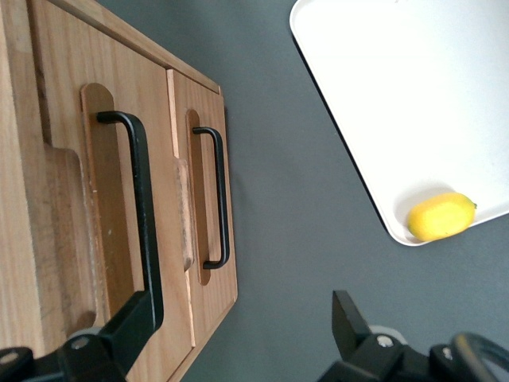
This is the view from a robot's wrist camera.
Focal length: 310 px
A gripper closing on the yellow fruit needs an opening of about 5 centimeters.
